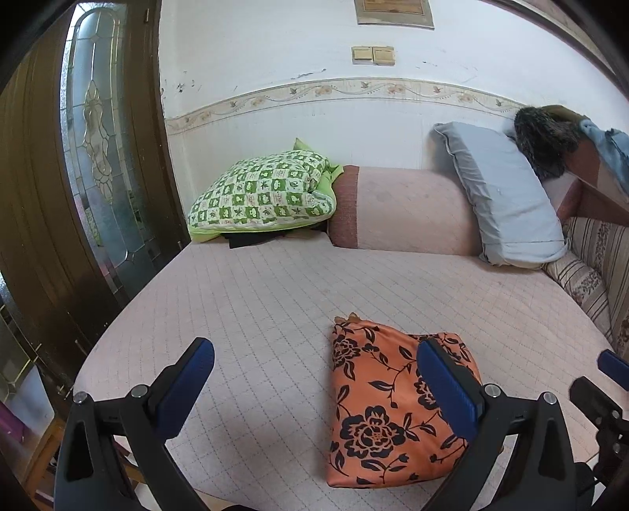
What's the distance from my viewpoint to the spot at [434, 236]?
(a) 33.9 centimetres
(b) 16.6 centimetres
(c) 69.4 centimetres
c
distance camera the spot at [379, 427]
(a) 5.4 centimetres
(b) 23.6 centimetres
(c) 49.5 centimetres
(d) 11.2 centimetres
b
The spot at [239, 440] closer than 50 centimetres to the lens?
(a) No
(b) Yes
b
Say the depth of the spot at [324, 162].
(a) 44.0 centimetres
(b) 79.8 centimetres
b
